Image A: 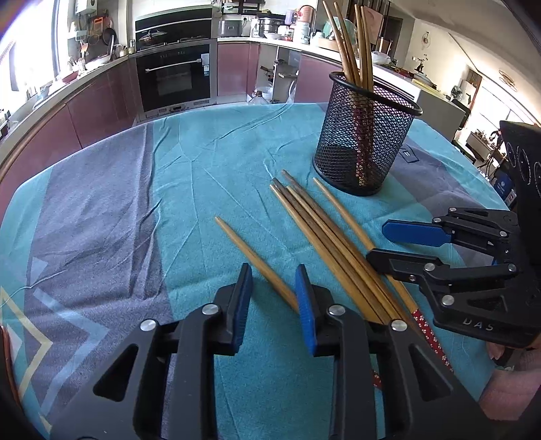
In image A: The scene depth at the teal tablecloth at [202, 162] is 0.192 meters.
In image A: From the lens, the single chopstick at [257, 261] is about 0.135 meters away.
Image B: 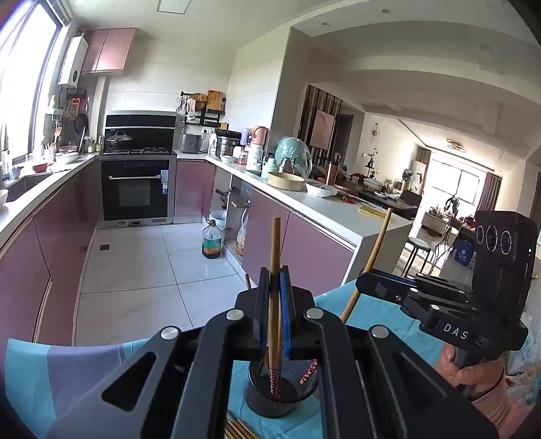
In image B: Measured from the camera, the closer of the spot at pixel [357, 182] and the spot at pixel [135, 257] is the spot at pixel [135, 257].
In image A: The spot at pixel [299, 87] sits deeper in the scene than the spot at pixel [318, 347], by 1.115 meters.
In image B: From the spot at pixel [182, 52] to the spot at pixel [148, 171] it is 1.633 meters.
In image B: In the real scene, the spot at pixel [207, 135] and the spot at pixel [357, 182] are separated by 2.078 meters, point to point.
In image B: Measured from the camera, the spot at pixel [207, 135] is 2.537 meters away.
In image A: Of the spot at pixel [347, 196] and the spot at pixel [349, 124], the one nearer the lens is the spot at pixel [349, 124].
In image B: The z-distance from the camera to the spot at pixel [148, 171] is 1.879 meters.
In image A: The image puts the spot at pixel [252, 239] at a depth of 0.145 meters.
